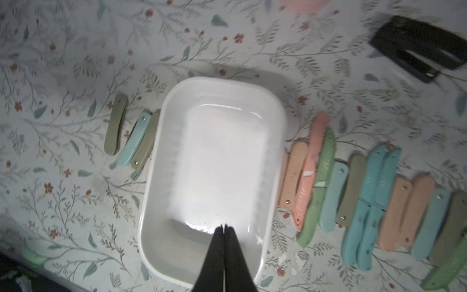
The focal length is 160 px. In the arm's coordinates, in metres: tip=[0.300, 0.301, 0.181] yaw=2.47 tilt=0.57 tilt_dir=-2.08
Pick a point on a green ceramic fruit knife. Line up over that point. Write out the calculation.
Green ceramic fruit knife: at (328, 152)
Going straight down, the gripper lands at: (238, 188)
Error right in the picture ≈ 0.139 m
Error up in the picture ≈ 0.054 m
Picture right, in the arm's axes = (cos(yaw), sin(yaw)) = (cos(2.47), sin(2.47)) = (-0.783, 0.622)
Picture up, in the arm's axes = (-sin(yaw), cos(yaw)) = (-0.622, -0.783)
Move = error right · picture right + error up · picture up = 0.139 · (-0.783, 0.622) + 0.054 · (-0.622, -0.783) = (-0.142, 0.044) m
Target = tip + move = (0.300, 0.301) + (-0.142, 0.044) = (0.158, 0.345) m
Distance to move = √((-0.142)² + 0.044²) = 0.149 m
Lined up to begin with (within 0.02 m)? 0.149 ≥ 0.02, so no
